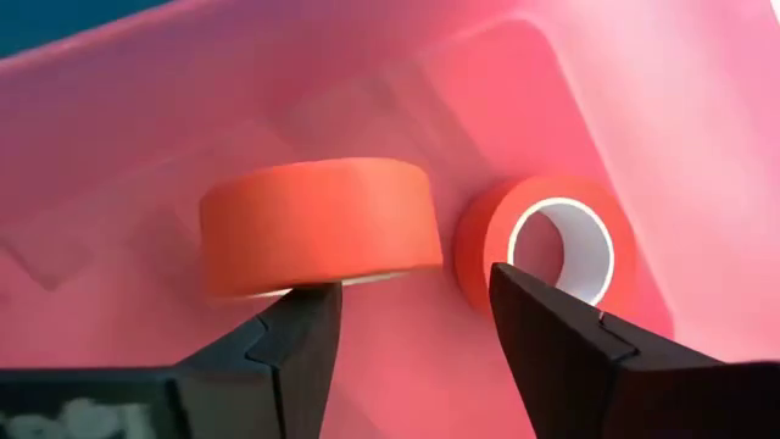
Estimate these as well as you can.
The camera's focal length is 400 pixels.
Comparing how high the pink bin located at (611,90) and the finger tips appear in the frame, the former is higher.
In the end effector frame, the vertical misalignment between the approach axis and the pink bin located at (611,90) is 1.8 inches up.
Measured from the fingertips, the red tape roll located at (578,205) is 2.7 inches away.
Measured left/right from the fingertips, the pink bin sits 3.5 inches right.
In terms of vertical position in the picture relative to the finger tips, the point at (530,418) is further down.
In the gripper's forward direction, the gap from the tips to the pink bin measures 3.5 inches.
